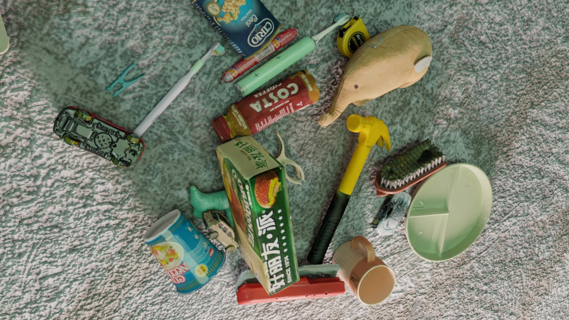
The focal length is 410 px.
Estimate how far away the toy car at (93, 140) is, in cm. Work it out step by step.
Endpoints: (56, 117), (140, 157)
Real span ~ 13.3 cm
Span in pixels = sqrt((140 - 56)**2 + (157 - 117)**2) = 93 px
Distance from the camera = focal length * real span / span in pixels = 410 * 13.3 / 93 = 58.6 cm
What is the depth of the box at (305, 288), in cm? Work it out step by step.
Endpoints: (236, 292), (344, 282)
Real span ~ 20.3 cm
Span in pixels = sqrt((344 - 236)**2 + (292 - 282)**2) = 108 px
Distance from the camera = focal length * real span / span in pixels = 410 * 20.3 / 108 = 77.1 cm
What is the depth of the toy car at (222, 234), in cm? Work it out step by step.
Endpoints: (207, 210), (231, 252)
Real span ~ 8.0 cm
Span in pixels = sqrt((231 - 207)**2 + (252 - 210)**2) = 48 px
Distance from the camera = focal length * real span / span in pixels = 410 * 8.0 / 48 = 68.3 cm
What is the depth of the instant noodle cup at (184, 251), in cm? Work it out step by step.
Endpoints: (153, 223), (210, 280)
Real span ~ 12.9 cm
Span in pixels = sqrt((210 - 153)**2 + (280 - 223)**2) = 81 px
Distance from the camera = focal length * real span / span in pixels = 410 * 12.9 / 81 = 65.3 cm
